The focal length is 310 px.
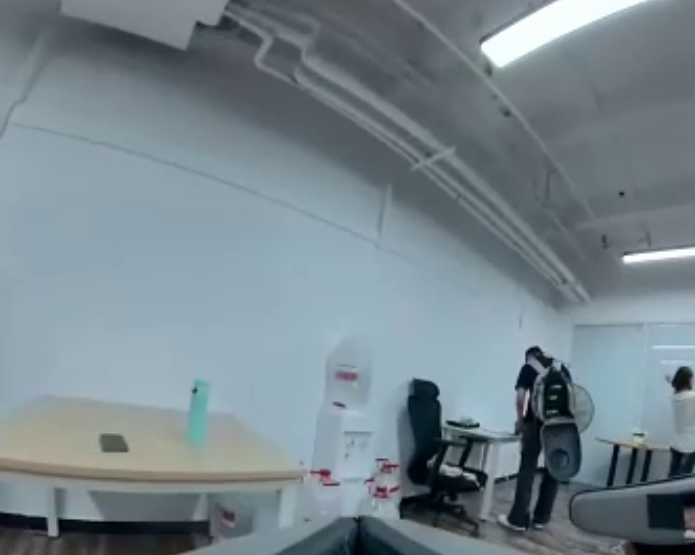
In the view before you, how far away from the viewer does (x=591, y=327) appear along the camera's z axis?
15.780 ft

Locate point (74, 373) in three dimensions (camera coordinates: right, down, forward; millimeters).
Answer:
(-1546, 447, 1430)

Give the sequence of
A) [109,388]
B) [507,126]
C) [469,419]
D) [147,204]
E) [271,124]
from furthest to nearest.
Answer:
[507,126] > [469,419] > [271,124] > [147,204] > [109,388]

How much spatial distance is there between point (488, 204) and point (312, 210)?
184.4cm

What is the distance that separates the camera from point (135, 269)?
1757 mm

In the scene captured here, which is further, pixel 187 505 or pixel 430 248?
pixel 430 248

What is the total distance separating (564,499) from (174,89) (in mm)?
5855

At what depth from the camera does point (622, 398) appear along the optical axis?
385.1cm

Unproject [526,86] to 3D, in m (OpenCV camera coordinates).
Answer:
(1.840, -2.134, 3.065)

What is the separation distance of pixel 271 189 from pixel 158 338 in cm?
131.5

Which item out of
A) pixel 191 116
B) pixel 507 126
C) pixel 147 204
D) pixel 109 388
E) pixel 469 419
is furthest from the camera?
pixel 507 126

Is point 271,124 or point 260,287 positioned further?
point 271,124

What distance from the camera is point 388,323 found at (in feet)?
9.164

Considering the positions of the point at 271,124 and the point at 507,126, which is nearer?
the point at 271,124

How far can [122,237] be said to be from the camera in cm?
175.2

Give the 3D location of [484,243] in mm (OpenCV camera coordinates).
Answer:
(1779, -490, 4062)

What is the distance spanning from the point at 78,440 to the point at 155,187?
63.85 inches

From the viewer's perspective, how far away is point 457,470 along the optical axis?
7.222ft

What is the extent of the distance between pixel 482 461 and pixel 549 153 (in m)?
3.394

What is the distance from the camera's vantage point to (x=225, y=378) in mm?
1915

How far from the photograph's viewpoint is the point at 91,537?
1.142 metres

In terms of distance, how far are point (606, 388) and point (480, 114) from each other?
4.591 meters

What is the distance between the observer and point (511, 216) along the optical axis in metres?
3.282
